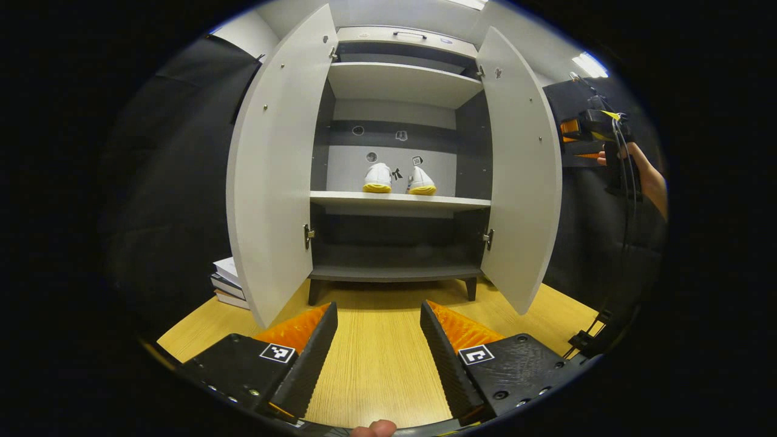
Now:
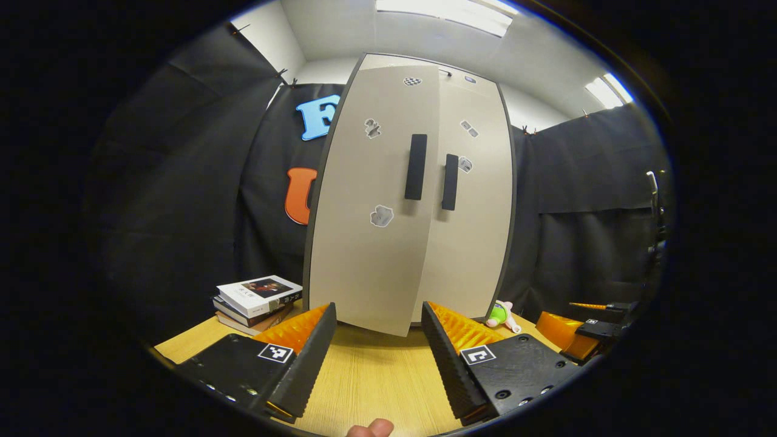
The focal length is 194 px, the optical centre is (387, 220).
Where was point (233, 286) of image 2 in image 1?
[229, 260]
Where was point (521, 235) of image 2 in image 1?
hidden
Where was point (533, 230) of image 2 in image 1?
hidden
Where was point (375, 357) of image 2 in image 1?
[376, 320]
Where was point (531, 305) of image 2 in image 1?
hidden
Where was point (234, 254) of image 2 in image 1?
hidden
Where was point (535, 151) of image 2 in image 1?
hidden
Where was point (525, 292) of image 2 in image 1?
hidden
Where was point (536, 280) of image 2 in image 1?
hidden
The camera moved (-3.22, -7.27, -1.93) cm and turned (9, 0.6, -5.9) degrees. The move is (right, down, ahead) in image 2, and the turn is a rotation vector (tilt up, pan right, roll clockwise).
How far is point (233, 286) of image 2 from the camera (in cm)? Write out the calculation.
Match in image 1: (229, 260)
Lens distortion: too large to triangulate
Estimated depth ≈ 43.3 cm
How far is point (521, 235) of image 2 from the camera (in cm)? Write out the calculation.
Match in image 1: hidden, so can't triangulate
Estimated depth ≈ 93.1 cm
